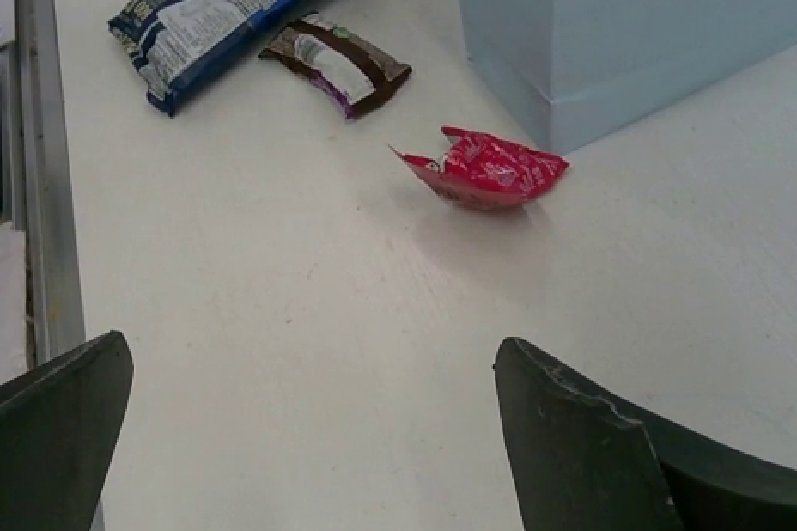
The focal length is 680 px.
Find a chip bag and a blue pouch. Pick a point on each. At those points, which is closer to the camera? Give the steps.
Chip bag: pixel (486, 172), depth ≈ 38.9 cm
Blue pouch: pixel (186, 31), depth ≈ 52.7 cm
Compare the depths: 38.9 < 52.7
Closer to the camera: chip bag
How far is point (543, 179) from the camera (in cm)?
40.2
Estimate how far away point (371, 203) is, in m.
0.441
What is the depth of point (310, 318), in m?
0.409
